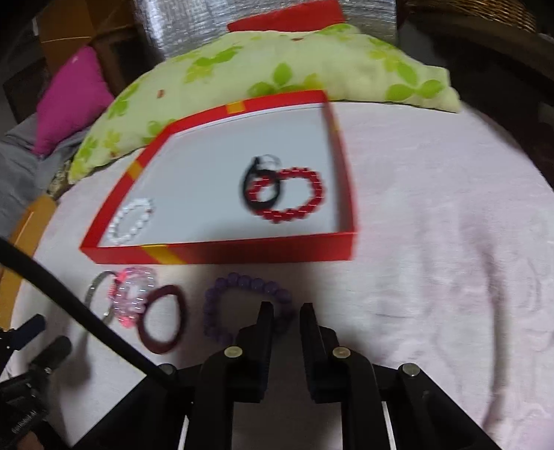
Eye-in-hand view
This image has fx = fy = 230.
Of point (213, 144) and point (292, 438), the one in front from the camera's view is point (292, 438).
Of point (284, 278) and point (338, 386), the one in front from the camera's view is point (338, 386).
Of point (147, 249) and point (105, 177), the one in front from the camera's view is point (147, 249).
